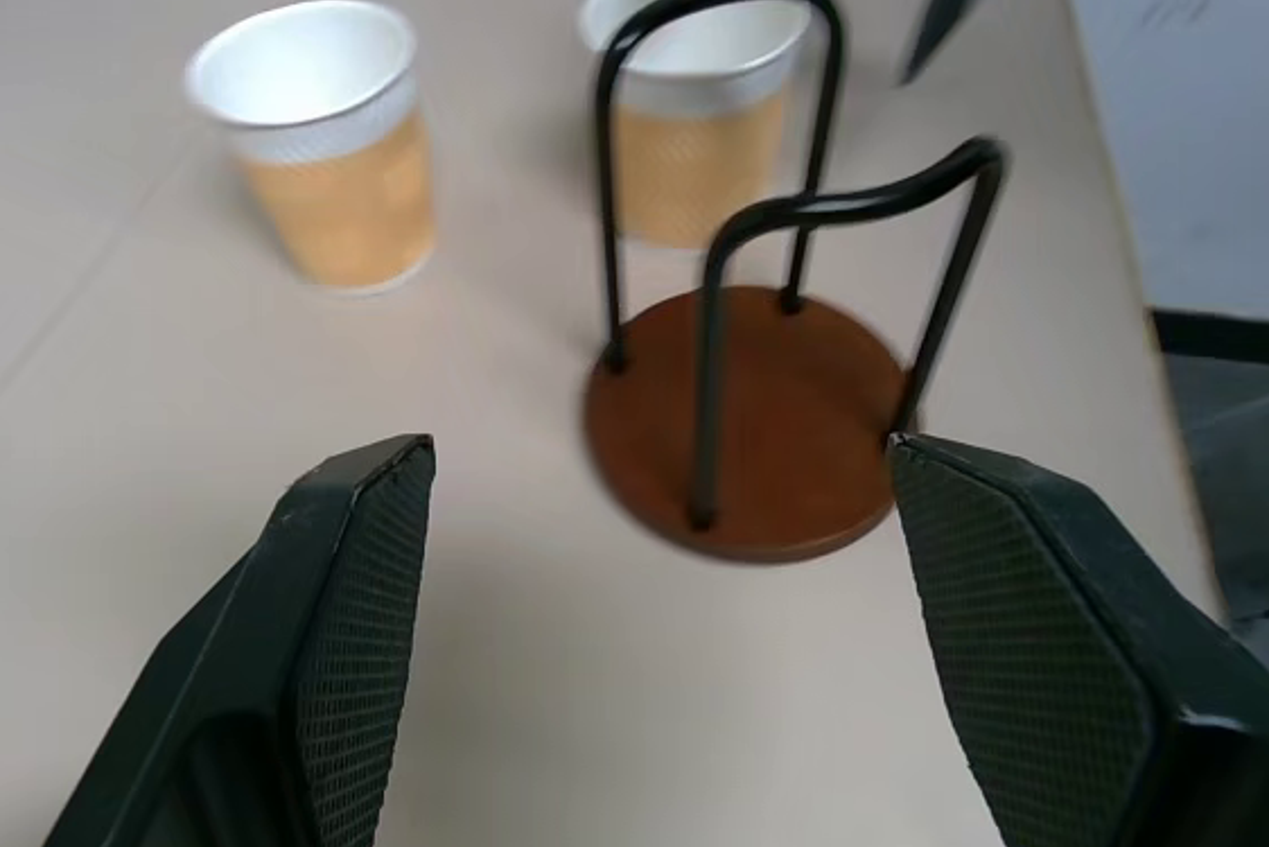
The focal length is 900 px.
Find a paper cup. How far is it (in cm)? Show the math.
Position in the image: (310, 89)
Edges: (267, 11), (425, 258)
Span in pixels = √((425 - 267)² + (258 - 11)²) = 293 px
Actual span ≈ 10.3 cm
Depth = focal length · actual span / span in pixels = 900 · 10.3 / 293 = 31.6 cm
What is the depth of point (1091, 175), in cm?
34.3
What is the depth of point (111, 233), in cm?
37.6
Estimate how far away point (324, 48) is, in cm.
32.2
